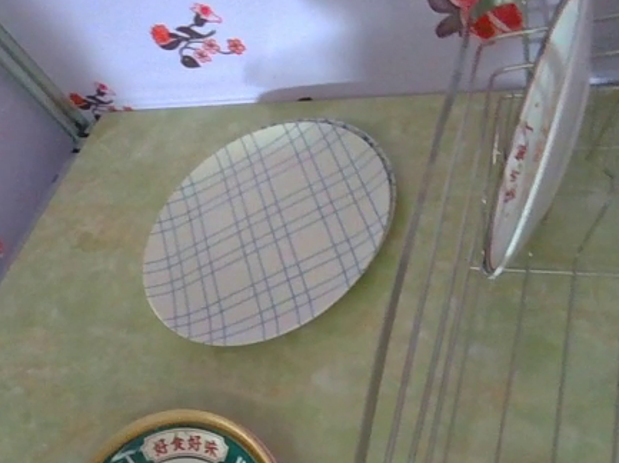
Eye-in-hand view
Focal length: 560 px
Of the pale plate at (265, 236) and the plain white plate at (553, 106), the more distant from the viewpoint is the pale plate.
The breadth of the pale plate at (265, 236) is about 255 mm.
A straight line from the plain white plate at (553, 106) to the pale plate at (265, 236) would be 289 mm long.
